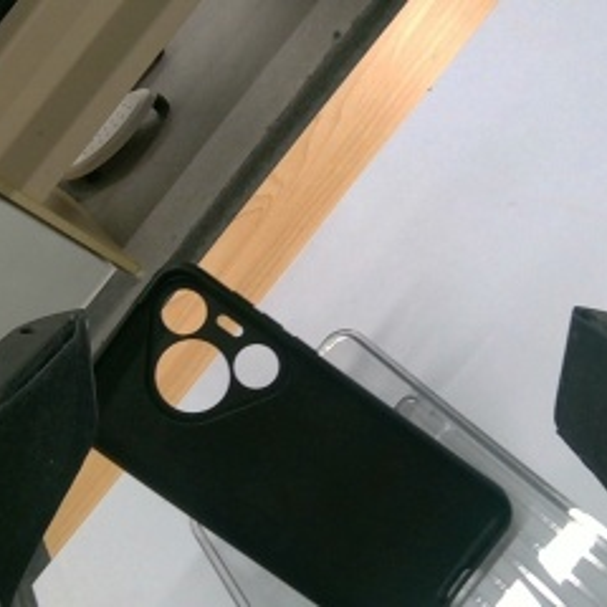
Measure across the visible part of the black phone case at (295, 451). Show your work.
True size ~ 7.9 cm
Edge pixels: (230, 542), (347, 380)
Size in the image = sqrt((347 - 230)**2 + (542 - 380)**2) = 200 px
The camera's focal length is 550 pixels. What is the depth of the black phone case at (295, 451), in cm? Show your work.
Distance = focal length * true size / size in the image = 550 * 7.9 / 200 = 21.7 cm
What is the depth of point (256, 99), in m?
1.520
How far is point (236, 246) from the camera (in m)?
0.412
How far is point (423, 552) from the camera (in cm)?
21.4
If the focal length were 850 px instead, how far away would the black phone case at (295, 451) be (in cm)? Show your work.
Distance = focal length * true size / size in the image = 850 * 7.9 / 200 = 33.6 cm
